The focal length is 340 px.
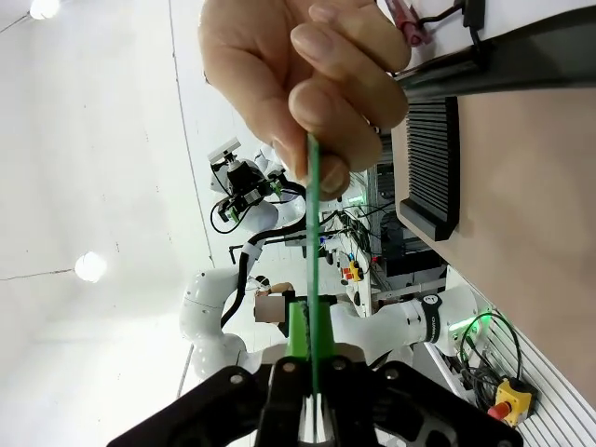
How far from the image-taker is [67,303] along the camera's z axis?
4.601 meters

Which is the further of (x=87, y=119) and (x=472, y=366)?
(x=87, y=119)

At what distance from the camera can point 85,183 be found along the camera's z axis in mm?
4370

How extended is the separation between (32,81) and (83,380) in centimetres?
430.1

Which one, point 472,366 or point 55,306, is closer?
point 472,366

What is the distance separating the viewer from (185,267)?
5270mm

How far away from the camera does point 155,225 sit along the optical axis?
4889 mm

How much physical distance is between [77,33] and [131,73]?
3.843ft

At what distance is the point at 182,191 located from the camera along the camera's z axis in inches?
187.38

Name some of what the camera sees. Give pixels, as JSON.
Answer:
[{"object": "PCB", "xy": [314, 224]}]

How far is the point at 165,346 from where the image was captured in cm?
375.3

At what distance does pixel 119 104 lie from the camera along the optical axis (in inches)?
159.39

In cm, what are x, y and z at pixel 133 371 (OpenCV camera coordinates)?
(-191.4, 163.1, 332.8)

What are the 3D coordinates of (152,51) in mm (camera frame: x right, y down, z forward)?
(-2015, -2439, 3859)

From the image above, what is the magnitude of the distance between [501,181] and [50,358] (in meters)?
5.022

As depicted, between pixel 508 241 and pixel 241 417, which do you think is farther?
pixel 508 241

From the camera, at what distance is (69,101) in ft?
12.654

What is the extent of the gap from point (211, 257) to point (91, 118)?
2860mm
